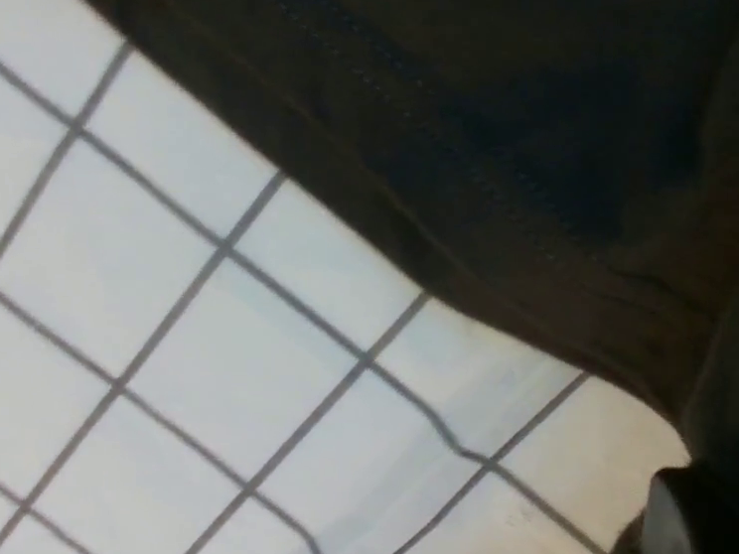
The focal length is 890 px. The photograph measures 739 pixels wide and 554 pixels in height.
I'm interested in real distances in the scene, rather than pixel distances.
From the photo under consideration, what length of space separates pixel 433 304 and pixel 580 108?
1.98 inches

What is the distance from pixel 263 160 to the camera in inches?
7.47

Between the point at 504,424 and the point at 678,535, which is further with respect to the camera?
the point at 504,424

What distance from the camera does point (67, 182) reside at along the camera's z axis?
0.197m

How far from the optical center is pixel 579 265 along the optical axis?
0.185m

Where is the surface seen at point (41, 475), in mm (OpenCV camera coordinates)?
(-82, 50, 224)

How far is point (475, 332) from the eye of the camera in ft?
0.637

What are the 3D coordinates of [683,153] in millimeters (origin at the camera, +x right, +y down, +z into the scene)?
(62, -24, 177)

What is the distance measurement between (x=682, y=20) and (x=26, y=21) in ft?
0.425

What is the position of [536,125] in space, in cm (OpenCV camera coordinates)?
(3.3, -3.0, 18.0)

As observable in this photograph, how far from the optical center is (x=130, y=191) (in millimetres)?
195

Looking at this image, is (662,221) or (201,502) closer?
(662,221)

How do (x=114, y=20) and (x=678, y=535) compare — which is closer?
(x=678, y=535)

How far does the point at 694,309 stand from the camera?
18.2 cm

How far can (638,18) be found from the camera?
0.171 meters

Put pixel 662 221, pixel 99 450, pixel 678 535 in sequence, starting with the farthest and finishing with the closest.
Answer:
pixel 99 450 > pixel 662 221 > pixel 678 535

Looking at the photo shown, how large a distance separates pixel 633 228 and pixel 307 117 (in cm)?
7.0

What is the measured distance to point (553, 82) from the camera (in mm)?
177

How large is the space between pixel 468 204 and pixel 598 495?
0.074 meters

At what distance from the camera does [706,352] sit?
0.596 ft

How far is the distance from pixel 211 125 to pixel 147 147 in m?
0.015

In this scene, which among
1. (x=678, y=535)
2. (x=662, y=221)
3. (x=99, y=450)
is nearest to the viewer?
(x=678, y=535)

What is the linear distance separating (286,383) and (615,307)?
0.246ft
